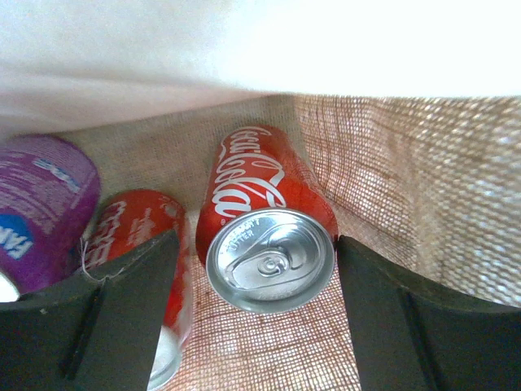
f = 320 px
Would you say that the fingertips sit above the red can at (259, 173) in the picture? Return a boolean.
False.
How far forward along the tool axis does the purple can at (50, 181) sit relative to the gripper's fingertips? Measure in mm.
Roughly 20 millimetres.
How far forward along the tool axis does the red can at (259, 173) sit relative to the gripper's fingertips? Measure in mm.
Roughly 14 millimetres.
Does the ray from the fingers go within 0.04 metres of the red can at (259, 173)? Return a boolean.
True
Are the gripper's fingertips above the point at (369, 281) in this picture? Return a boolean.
True.
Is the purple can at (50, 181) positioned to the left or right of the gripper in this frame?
Left.
